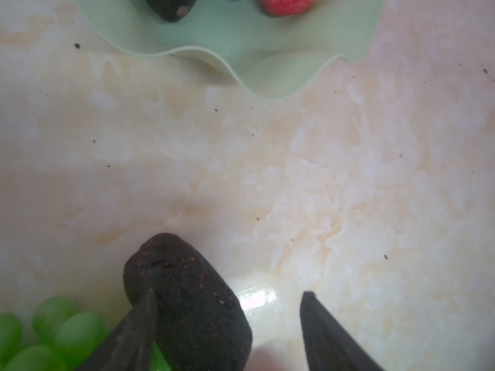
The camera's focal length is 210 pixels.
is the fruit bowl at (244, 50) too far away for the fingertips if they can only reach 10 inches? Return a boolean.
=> False
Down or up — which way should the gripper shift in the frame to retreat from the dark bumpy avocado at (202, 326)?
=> Up
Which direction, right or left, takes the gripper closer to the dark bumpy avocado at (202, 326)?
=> Left
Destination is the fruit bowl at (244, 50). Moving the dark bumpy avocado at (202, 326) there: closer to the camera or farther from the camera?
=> Farther
